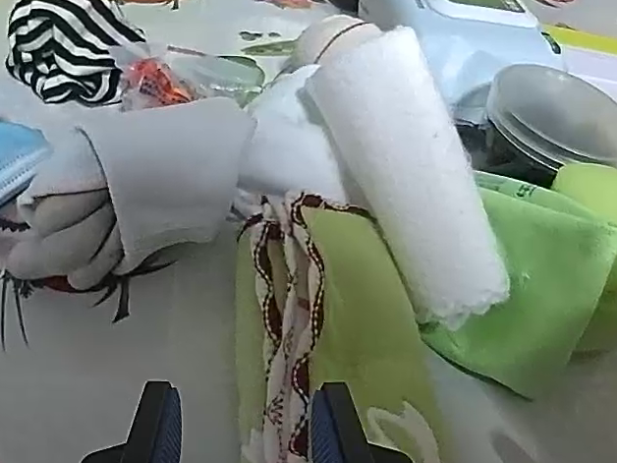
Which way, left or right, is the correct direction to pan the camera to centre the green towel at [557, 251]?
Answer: right
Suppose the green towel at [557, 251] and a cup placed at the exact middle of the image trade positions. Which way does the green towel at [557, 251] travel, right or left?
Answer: left
